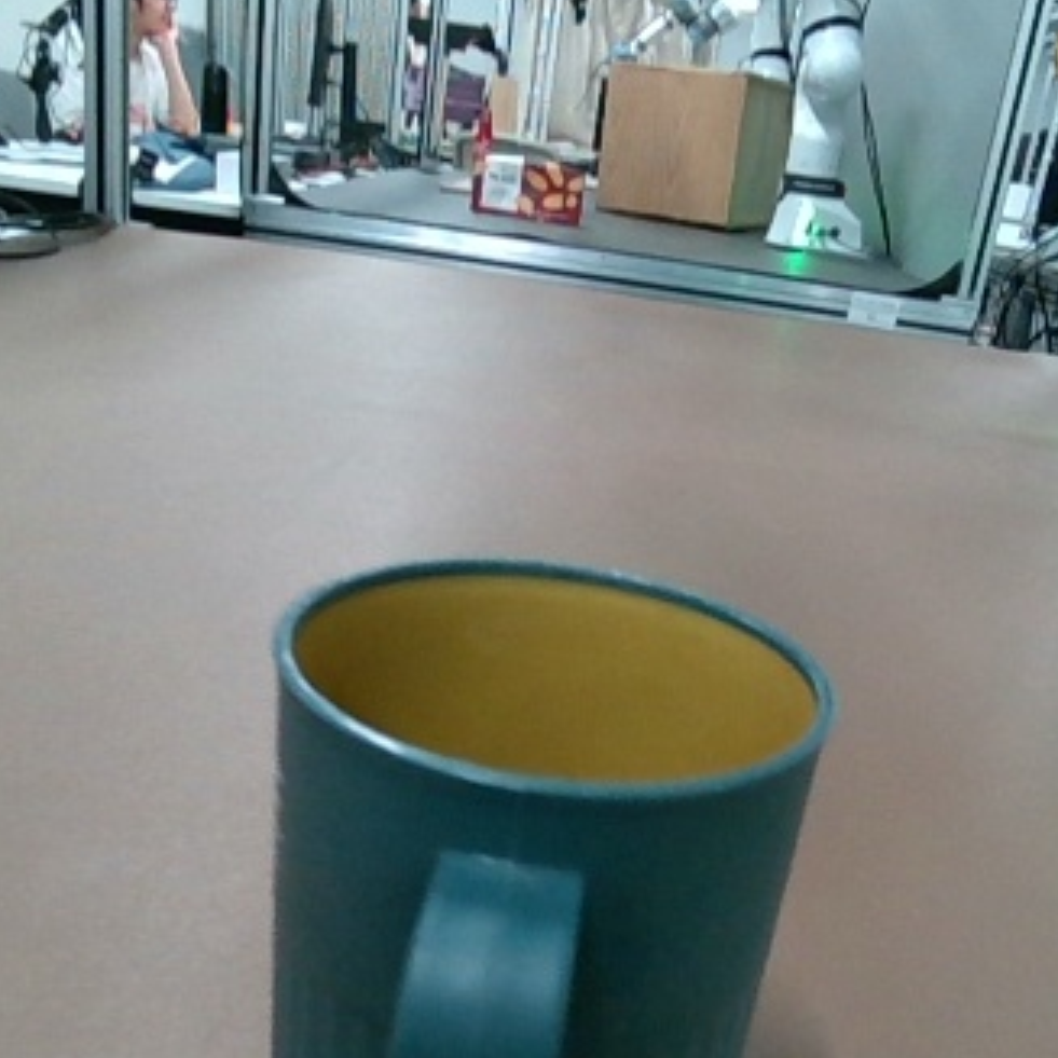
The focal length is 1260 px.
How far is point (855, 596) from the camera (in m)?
0.531
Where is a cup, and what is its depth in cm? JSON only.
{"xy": [545, 849], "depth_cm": 14.5}
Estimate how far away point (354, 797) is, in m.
0.152
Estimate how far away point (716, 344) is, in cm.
119.7
